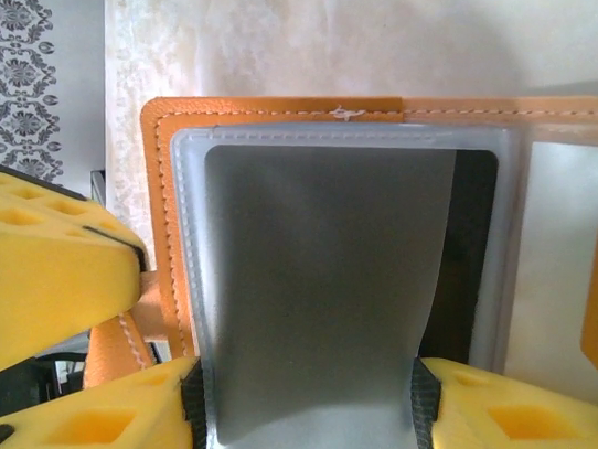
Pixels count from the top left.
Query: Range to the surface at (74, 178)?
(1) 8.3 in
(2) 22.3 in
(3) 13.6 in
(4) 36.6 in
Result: (2) 22.3 in
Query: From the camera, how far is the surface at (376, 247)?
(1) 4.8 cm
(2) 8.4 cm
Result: (2) 8.4 cm
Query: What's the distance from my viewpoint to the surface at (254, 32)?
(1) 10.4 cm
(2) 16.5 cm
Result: (2) 16.5 cm
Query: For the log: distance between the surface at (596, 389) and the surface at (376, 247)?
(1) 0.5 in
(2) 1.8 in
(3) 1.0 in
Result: (2) 1.8 in
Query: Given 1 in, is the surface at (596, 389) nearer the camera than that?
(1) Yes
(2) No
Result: (2) No
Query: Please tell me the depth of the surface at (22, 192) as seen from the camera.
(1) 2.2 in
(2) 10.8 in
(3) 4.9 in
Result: (3) 4.9 in
